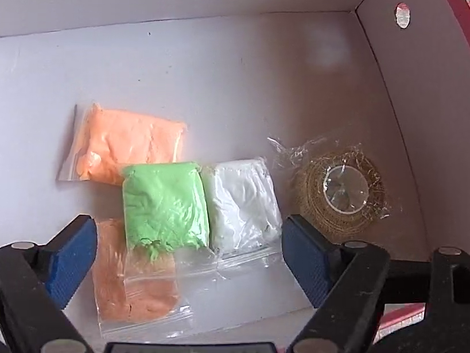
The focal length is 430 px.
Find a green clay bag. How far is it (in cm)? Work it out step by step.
Location: (166, 218)
Opposite edges: (161, 163), (168, 252)
Apparent size = sqrt((168 - 161)^2 + (252 - 163)^2) = 89 px
Physical size: about 4.4 cm
Depth = focal length * physical size / apparent size = 430 * 4.4 / 89 = 21.3 cm
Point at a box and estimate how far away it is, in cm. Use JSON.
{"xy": [249, 18], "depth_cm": 29.1}
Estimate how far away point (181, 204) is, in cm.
21.0
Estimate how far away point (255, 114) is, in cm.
26.4
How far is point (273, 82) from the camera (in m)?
0.274
